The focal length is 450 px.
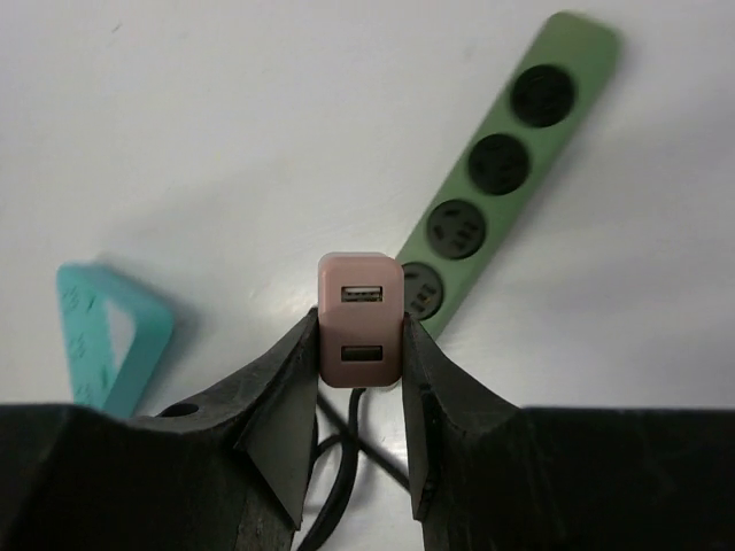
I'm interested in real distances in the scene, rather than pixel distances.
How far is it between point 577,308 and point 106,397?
35.6 cm

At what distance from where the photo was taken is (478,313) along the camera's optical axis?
0.953 feet

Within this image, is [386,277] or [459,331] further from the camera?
[459,331]

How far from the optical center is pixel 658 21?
261 mm

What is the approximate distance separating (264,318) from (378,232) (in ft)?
0.371

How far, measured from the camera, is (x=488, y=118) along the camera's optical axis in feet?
0.879

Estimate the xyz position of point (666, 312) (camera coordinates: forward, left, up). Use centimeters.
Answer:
(25.2, -16.3, -2.2)

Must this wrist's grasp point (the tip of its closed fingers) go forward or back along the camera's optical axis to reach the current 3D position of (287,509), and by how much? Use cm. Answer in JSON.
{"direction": "back", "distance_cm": 9.3}

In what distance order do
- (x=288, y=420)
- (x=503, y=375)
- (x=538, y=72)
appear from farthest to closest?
(x=503, y=375) → (x=538, y=72) → (x=288, y=420)

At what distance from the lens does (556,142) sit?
251 mm

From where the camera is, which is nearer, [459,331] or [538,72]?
[538,72]

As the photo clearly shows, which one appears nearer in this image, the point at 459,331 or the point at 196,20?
the point at 459,331

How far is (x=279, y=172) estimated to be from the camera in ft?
1.155

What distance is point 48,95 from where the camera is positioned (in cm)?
46.4

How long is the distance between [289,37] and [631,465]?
391 mm

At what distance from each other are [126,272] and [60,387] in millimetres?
140

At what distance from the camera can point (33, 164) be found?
467mm

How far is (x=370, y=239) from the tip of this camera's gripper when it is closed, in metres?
0.177

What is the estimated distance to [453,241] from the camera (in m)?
0.268

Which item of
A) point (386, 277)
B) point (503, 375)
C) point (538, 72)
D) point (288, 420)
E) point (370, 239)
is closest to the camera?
point (288, 420)

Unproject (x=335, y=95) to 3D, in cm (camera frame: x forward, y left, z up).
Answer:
(33.7, 3.0, 13.3)

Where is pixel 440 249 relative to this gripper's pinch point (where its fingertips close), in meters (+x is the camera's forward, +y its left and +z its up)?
(0.122, -0.044, 0.032)

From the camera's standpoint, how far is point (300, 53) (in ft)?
1.152

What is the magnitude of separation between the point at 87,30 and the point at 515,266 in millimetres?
475

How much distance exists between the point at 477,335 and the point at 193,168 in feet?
0.899

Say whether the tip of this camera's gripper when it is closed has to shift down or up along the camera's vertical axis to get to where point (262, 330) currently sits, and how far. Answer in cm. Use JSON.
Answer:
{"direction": "down", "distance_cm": 2.6}

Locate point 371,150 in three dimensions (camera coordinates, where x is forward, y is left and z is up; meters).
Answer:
(0.324, 0.004, 0.088)
